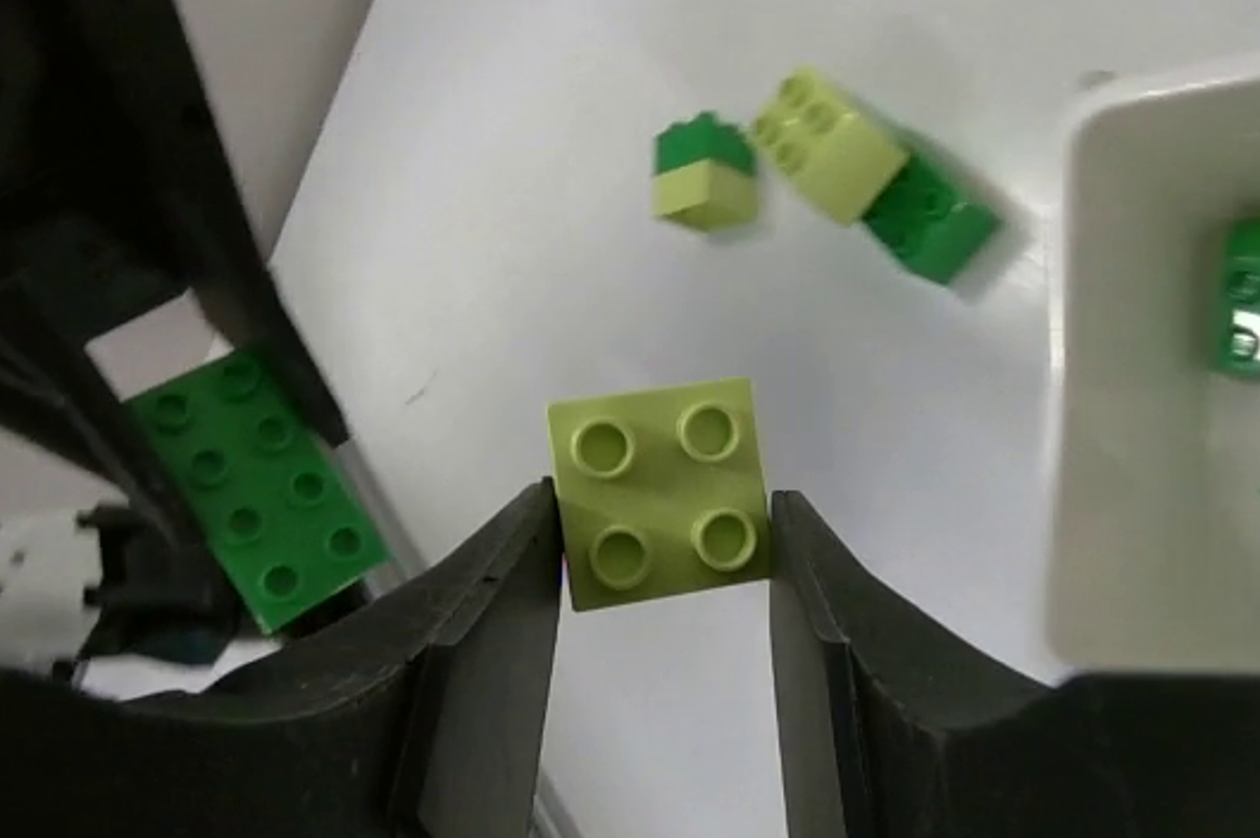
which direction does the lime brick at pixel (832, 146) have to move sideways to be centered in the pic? left
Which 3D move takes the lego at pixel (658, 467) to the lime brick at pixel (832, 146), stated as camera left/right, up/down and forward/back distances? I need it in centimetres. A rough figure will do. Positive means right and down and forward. +5, -9, +16
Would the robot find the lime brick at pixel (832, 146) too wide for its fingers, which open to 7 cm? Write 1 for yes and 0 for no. 0
